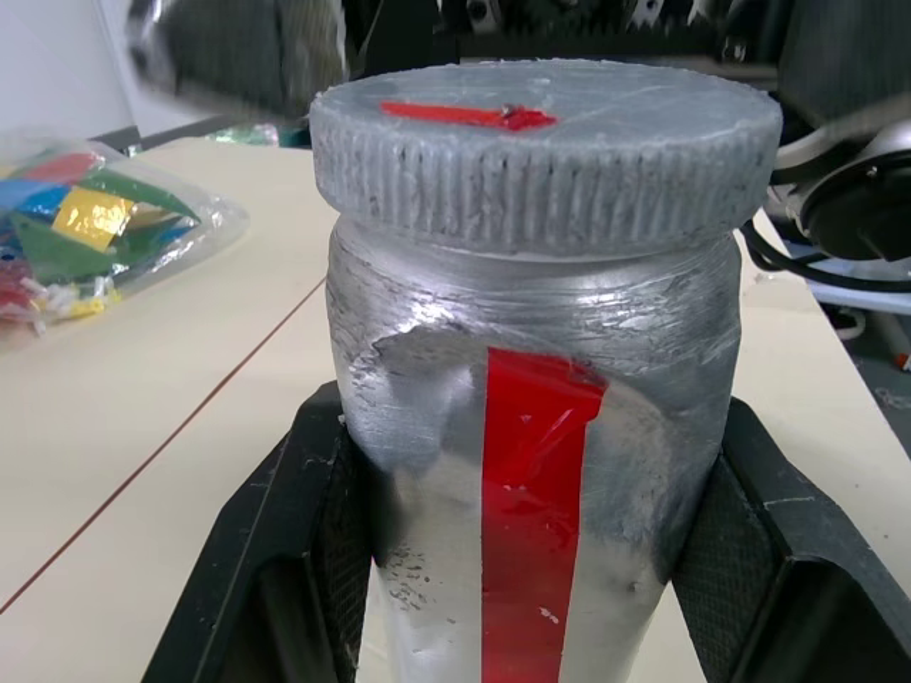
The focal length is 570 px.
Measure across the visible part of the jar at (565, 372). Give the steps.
Actual size ≈ 4.6 cm
Edge pixels: (338, 372), (732, 372)
Size in the image = 732 - 338 = 394 px
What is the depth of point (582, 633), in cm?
7.4
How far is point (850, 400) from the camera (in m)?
0.319
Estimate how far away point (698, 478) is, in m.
0.068
